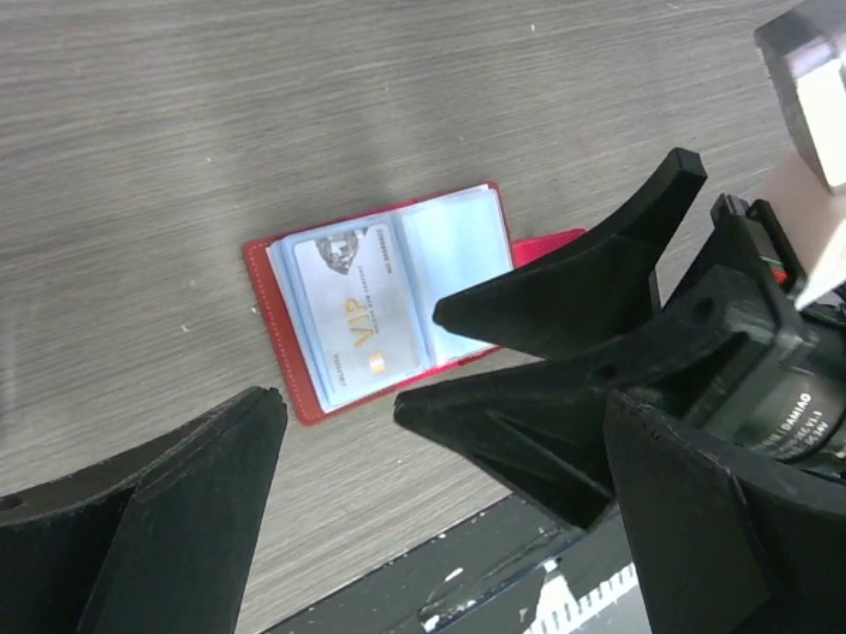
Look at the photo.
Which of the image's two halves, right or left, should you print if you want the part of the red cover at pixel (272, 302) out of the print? right
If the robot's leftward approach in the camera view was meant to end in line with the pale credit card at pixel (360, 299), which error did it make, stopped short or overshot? stopped short
